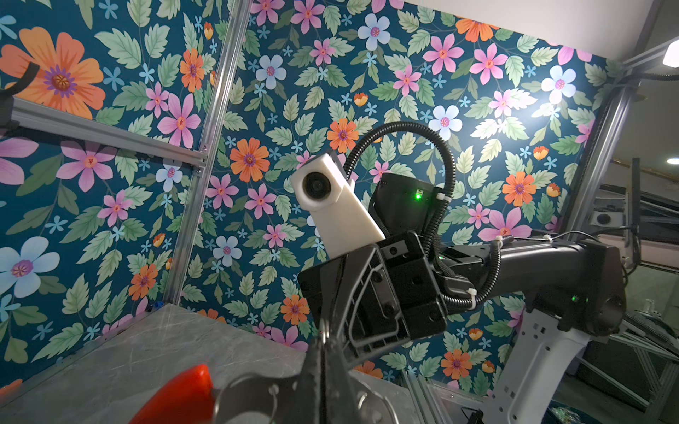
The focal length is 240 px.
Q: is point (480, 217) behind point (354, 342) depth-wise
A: Yes
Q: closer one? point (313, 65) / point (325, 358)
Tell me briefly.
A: Point (325, 358), I think.
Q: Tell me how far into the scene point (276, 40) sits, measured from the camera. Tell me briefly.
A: 65.5 cm from the camera.
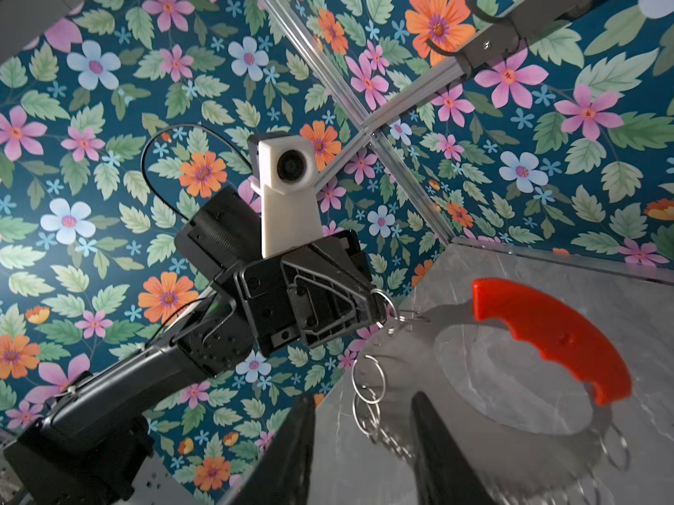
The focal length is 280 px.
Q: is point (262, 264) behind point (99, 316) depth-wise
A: No
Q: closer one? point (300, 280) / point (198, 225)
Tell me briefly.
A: Point (300, 280), I think.
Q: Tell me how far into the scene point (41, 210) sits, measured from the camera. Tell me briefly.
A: 62.3 cm from the camera.
